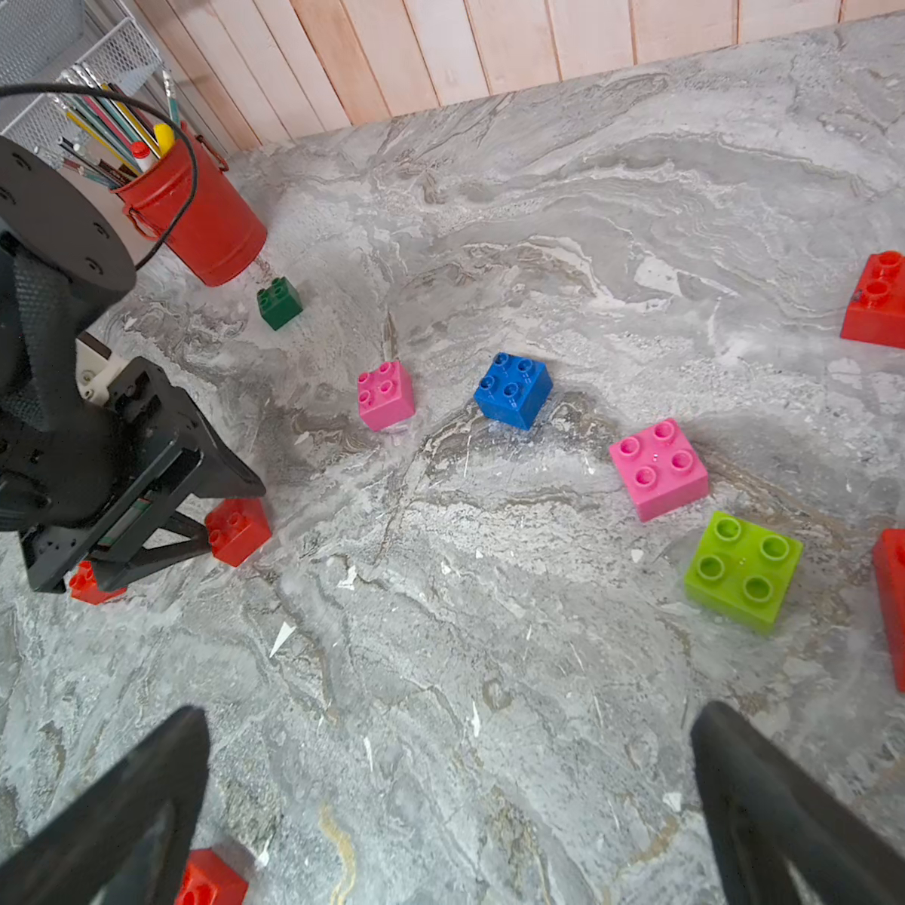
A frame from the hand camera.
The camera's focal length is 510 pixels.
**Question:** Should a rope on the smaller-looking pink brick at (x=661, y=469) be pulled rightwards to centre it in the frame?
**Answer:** no

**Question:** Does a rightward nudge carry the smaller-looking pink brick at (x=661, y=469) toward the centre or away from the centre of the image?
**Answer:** away from the centre

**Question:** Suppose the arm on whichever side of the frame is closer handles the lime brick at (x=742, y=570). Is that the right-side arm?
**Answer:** yes

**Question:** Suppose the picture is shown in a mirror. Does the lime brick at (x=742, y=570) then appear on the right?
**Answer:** no

